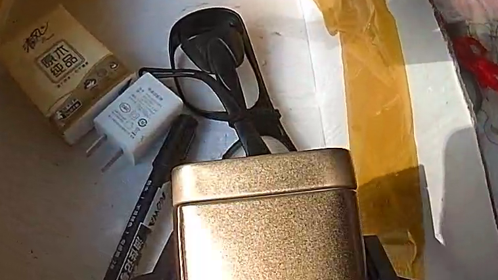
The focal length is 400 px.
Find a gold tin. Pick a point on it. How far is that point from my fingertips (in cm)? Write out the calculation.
Where the fingertips would meet: pixel (273, 243), depth ≈ 13.1 cm
Gold tin: pixel (269, 233), depth ≈ 9.1 cm
Forward = object depth - fingertip depth = 9.1 - 13.1 = -4.0 cm
Right of the fingertips ≈ -0.1 cm
Down from the fingertips ≈ -1.3 cm
Distance = sqrt(forward^2 + right^2 + down^2) = sqrt((-4.0)^2 + (-0.1)^2 + (-1.3)^2) = 4.2 cm
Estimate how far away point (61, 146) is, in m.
0.21
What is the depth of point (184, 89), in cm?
23.8
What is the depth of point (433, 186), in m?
0.15
